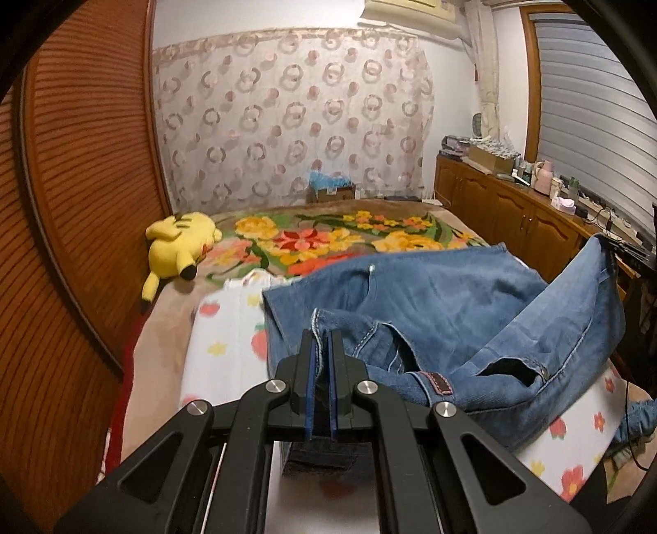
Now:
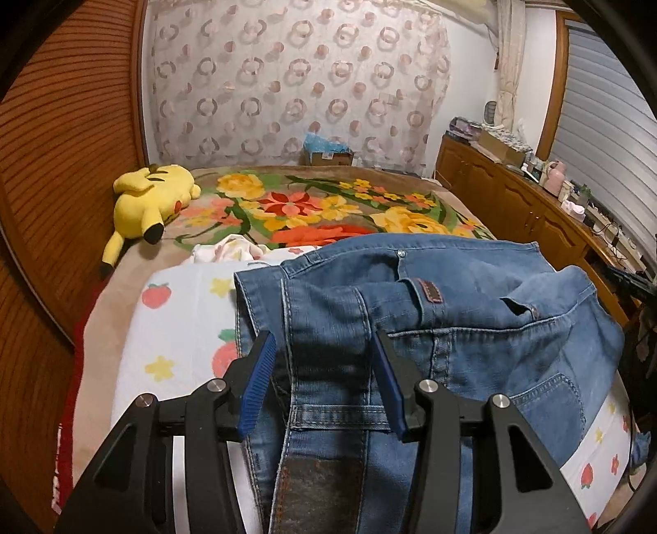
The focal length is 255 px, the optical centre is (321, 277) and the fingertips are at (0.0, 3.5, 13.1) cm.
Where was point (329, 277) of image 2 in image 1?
[321, 288]
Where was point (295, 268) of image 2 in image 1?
[300, 284]
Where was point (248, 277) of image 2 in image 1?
[271, 294]
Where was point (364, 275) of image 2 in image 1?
[346, 284]
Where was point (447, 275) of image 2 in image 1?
[408, 281]
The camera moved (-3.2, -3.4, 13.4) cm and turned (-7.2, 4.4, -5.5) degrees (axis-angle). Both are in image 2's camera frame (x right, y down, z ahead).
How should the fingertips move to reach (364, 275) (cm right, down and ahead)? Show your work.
Same point in image 1: (346, 284)
Lens distortion: small
Corrected for the turn = (346, 284) rotated by (7.2, -4.4, 5.5) degrees = (327, 253)
Disparity in x = 327 - 364 = -37 px
Pixels from centre = 327 - 321 = 6 px
Depth = (focal length * move right - pixels from centre * move ahead) / disparity = (255 * (-3.2) - 6 * 13.4) / (-37) = (-816 - 80.4) / (-37) = -896.4 / (-37) = 24.2 cm
Right of the camera = (x - centre x) * depth / focal length = (364 - 321) * 24.2 / 255 = 4.1 cm
Down from the camera = (y - centre y) * depth / focal length = (275 - 277) * 24.2 / 255 = -0.2 cm
Offset = (right, down, depth) - fingertips = (4.1, -0.2, 24.2) - (0.0, 3.5, 13.1) = (4.1, -3.7, 11.1) cm
Is that point where the fingertips would close? no
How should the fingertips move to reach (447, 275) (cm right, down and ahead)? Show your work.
Same point in image 1: (408, 281)
Lens distortion: too large to triangulate
Depth by eye: about 24.0 cm
Right of the camera: about 13.0 cm
Down from the camera: about -0.1 cm
Offset = (right, down, depth) - fingertips = (13.0, -0.1, 24.0) - (0.0, 3.5, 13.1) = (13.0, -3.6, 10.9) cm
Is that point where the fingertips would close? no
